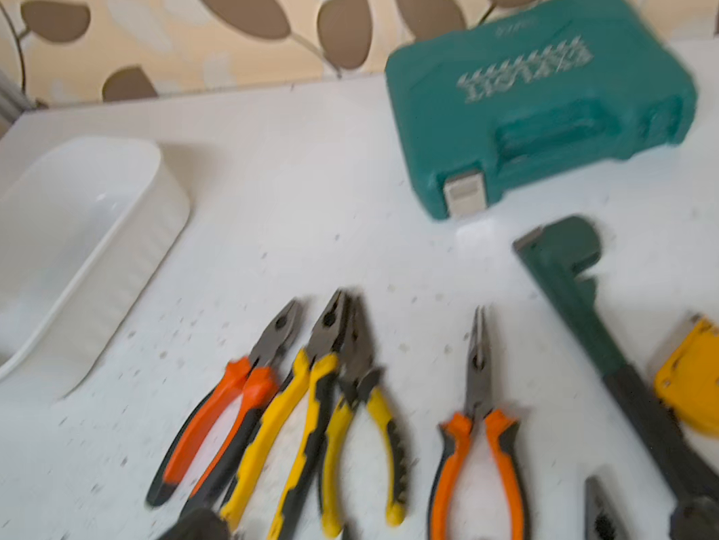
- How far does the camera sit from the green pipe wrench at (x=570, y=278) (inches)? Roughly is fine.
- Looks like 12 inches.
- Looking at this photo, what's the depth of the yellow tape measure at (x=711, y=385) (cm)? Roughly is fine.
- Looks like 24 centimeters.
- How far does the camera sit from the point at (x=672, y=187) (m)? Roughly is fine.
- The point at (x=672, y=187) sits about 0.34 meters away.
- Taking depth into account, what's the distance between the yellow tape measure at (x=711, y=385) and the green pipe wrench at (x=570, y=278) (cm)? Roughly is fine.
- Roughly 11 centimeters.
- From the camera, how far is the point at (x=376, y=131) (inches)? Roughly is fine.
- Roughly 20 inches from the viewpoint.
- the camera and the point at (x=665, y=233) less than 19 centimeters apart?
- No.
